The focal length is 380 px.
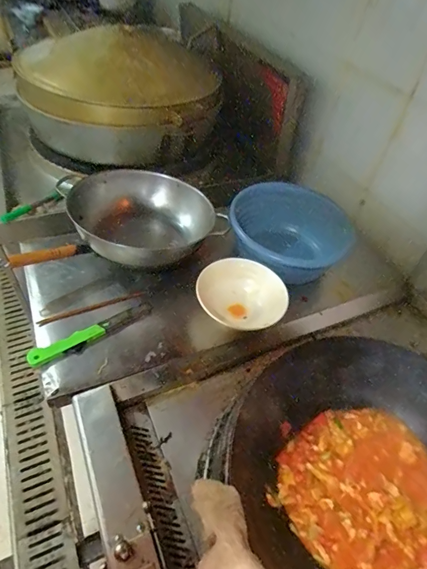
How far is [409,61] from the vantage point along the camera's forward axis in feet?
3.49

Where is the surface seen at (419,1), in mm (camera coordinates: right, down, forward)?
(540, -743, 987)

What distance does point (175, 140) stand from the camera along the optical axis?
137.5 cm

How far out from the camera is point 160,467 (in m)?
0.72

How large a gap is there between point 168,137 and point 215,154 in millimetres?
202

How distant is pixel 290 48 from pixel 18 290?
5.003ft

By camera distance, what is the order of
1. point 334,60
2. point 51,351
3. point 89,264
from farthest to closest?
point 334,60
point 89,264
point 51,351

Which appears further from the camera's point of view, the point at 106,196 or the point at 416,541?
the point at 106,196

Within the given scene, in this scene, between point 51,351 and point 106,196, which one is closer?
point 51,351

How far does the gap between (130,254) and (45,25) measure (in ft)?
6.07

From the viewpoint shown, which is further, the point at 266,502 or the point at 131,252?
the point at 131,252

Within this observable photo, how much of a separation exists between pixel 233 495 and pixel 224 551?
6.8 centimetres

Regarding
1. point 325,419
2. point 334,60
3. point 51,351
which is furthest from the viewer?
point 334,60

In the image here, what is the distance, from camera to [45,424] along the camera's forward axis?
1.44 metres

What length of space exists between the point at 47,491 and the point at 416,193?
1597 millimetres

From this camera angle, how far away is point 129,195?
1064 mm

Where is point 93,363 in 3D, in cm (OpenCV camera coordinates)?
(-25.5, 16.8, 79.9)

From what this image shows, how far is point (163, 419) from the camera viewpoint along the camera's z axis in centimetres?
78.6

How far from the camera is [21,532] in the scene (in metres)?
1.23

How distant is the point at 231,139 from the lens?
1.45 metres

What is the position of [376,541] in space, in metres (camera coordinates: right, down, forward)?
(0.252, 0.398, 0.581)

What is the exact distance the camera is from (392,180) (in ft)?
4.04

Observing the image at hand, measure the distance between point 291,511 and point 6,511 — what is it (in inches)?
45.04
